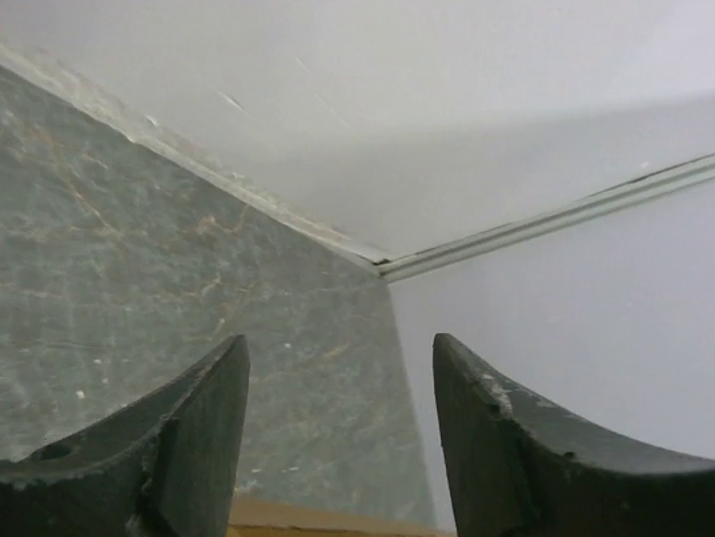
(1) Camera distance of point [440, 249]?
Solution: 942 mm.
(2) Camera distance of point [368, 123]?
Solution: 517 mm.
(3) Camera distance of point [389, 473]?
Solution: 714 mm.
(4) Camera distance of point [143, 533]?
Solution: 70 mm.
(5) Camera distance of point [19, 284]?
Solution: 313 mm.
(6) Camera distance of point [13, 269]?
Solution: 313 mm.
